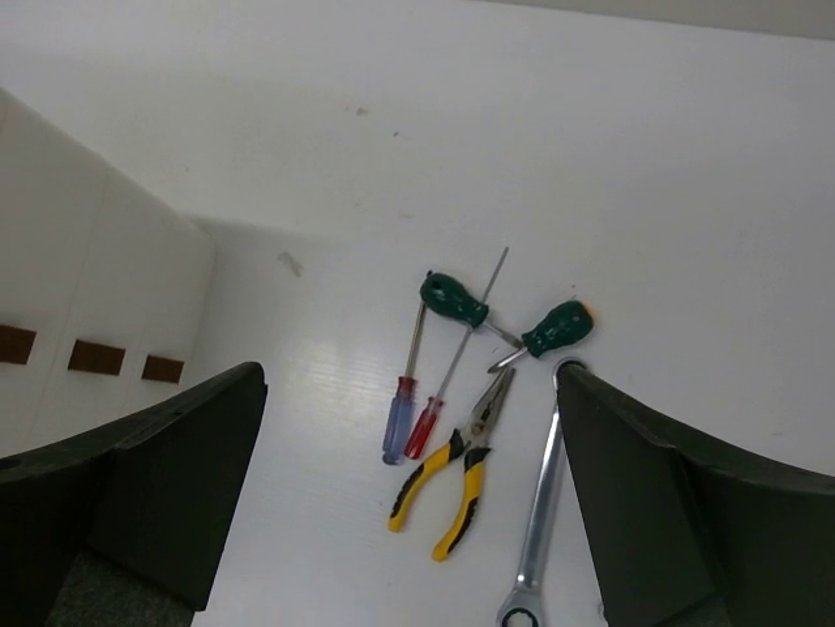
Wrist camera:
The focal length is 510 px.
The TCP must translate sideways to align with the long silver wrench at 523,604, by 79 millimeters right.
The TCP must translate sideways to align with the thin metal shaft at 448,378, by 21 millimeters right.
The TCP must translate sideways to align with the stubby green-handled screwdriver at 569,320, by 118 millimeters right.
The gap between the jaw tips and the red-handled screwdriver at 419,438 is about 293 millimeters.
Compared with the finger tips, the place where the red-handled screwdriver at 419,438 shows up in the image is lower.
